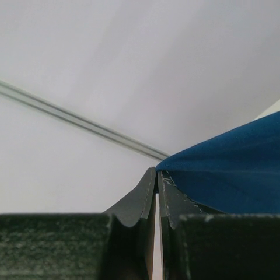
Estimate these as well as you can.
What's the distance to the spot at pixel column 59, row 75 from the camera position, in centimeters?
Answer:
63 centimeters
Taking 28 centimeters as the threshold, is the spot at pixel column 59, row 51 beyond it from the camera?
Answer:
Yes
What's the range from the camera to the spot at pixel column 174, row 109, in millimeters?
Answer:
733 millimeters
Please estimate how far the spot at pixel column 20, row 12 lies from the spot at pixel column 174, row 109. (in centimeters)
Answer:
46 centimeters
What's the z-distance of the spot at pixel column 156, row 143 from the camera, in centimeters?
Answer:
85 centimeters
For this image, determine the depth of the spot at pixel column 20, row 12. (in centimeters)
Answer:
52 centimeters
